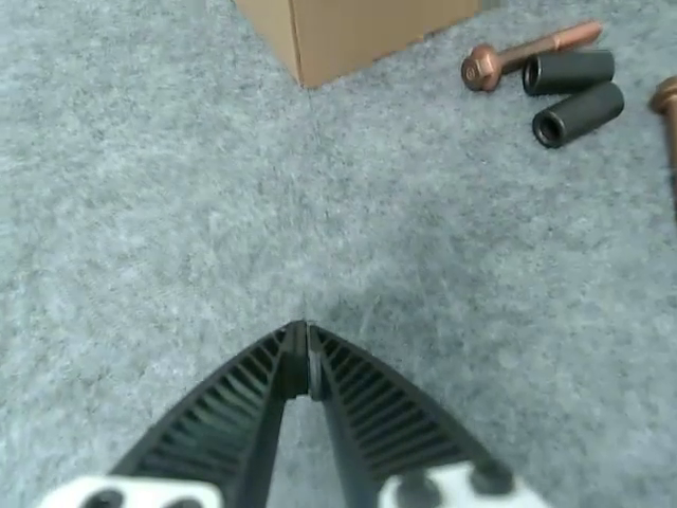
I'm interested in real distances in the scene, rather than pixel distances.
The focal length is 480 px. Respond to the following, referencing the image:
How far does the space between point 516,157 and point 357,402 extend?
151mm

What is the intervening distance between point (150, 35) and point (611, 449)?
0.913ft

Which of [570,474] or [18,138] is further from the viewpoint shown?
[18,138]

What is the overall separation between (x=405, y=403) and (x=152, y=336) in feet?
0.384

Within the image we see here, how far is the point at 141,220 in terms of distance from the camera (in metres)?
0.203

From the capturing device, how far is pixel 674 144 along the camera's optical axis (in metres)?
0.200

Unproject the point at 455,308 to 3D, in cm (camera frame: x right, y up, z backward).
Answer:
(4.4, -2.0, -18.0)

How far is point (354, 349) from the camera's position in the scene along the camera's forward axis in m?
0.119

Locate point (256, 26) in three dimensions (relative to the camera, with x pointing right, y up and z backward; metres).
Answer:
(-0.042, 0.118, -0.248)

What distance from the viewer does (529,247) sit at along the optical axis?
190 millimetres

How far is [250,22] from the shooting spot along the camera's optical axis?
25.5 centimetres

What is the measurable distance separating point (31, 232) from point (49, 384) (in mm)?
68

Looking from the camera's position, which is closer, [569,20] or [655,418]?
[655,418]

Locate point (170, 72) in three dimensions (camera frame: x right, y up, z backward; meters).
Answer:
(-0.084, 0.091, -0.241)

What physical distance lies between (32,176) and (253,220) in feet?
0.344

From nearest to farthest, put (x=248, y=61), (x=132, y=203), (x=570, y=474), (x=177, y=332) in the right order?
(x=570, y=474), (x=177, y=332), (x=132, y=203), (x=248, y=61)

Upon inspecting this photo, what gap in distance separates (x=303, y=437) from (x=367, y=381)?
0.220 ft

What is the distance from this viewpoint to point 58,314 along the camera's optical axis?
0.186 metres

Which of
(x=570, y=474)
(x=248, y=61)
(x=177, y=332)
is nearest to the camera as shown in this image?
(x=570, y=474)

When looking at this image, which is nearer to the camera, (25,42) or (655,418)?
(655,418)

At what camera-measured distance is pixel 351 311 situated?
0.595 feet

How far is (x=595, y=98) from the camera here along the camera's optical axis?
0.201 metres

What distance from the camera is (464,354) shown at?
0.566ft
